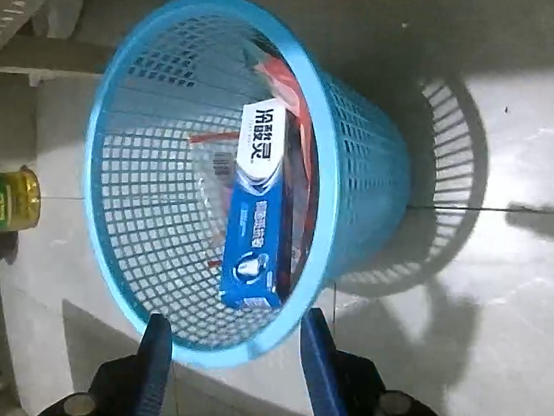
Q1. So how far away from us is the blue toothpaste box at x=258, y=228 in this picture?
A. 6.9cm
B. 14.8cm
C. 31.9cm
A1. C

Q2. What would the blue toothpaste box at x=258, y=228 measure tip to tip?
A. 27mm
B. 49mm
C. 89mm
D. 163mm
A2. D

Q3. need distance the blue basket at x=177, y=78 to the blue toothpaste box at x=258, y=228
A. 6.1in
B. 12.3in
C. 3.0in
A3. A

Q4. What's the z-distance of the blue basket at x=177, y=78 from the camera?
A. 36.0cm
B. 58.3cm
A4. A

